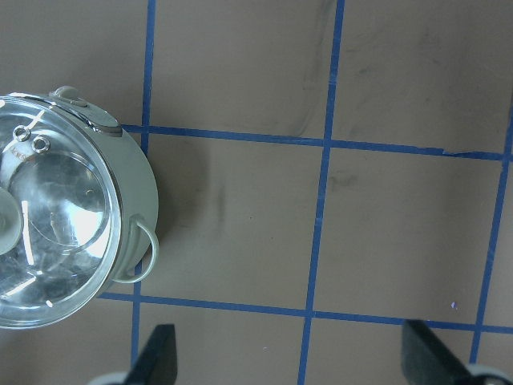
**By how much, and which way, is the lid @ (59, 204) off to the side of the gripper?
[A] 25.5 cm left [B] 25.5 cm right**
A

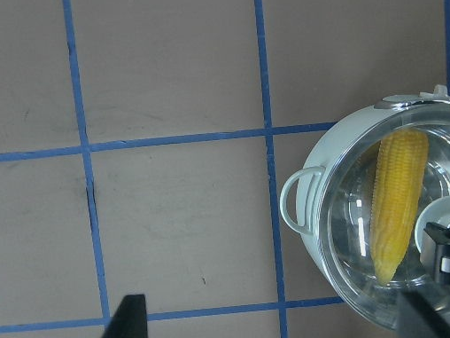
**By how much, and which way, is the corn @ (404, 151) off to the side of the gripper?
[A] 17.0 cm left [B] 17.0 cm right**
B

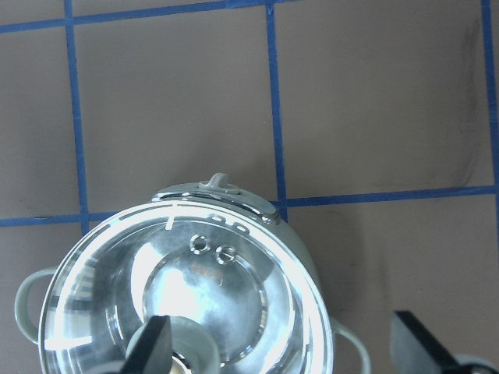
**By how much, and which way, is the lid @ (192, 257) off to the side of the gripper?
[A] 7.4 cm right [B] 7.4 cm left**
B

